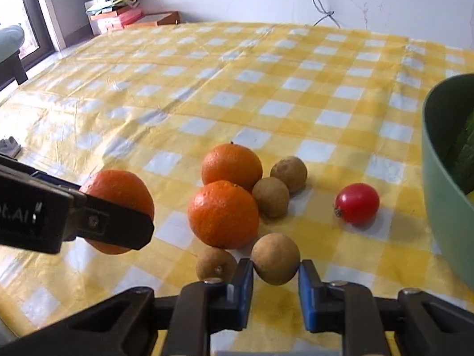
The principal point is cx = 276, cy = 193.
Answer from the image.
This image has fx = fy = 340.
(1) What are the camera-frame x, y, z coordinates of the small brown longan, in meters? The axes are x right, y down, z forward.
Solution: (0.000, 0.028, 0.133)
